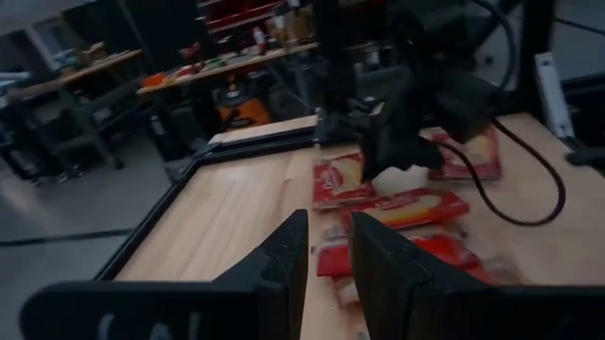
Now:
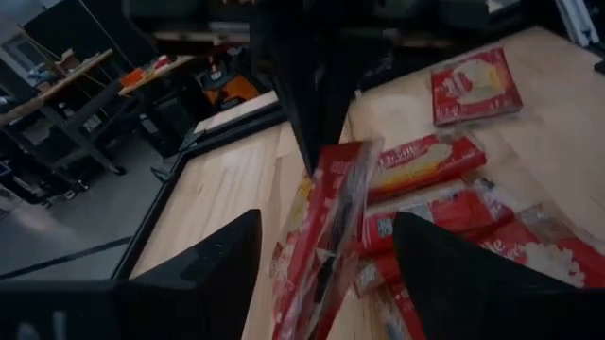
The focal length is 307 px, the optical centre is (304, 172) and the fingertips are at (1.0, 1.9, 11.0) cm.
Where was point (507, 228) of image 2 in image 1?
[471, 271]
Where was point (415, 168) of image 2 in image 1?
[406, 212]
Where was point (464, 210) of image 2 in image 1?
[439, 249]
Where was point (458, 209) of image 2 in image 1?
[433, 247]
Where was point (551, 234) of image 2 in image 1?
[504, 279]
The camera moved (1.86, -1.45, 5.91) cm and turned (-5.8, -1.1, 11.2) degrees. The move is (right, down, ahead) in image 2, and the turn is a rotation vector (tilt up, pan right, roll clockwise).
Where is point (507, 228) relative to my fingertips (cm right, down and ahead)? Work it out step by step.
Same point in image 1: (471, 271)
Lens distortion: small
Without the rotation = (471, 271) rotated by (5.8, 1.1, -11.2) degrees = (488, 205)
Shift in y = 205 - 228 = -23 px
Pixels from centre = 205 - 172 = 33 px
Depth = (focal length * move down - pixels from centre * move ahead) / shift = (307 * (-1.45) - 33 * 5.91) / (-23) = (-445.15 - 195.03) / (-23) = -640.18 / (-23) = 27.8 cm
Right of the camera ≈ 18.6 cm
Down from the camera ≈ 5.1 cm
From the fingertips = (right, down, depth) - fingertips = (18.6, 5.1, 27.8) - (1.0, 1.9, 11.0) = (17.6, 3.2, 16.8) cm
Between the fingers? no
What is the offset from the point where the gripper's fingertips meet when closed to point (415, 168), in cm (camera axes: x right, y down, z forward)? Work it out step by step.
Same point in image 1: (406, 212)
Lens distortion: small
Without the rotation = (406, 212) rotated by (5.8, 1.1, -11.2) degrees = (415, 160)
Shift in y = 160 - 168 = -8 px, too small to triangulate
Depth ≈ 35.0 cm
Right of the camera = (x - centre x) * depth / focal length = (415 - 304) * 35.0 / 307 = 12.7 cm
Down from the camera = (y - centre y) * depth / focal length = (168 - 172) * 35.0 / 307 = -0.5 cm
From the fingertips = (right, down, depth) - fingertips = (12.7, -0.5, 35.0) - (1.0, 1.9, 11.0) = (11.7, -2.4, 24.0) cm
Between the fingers? no
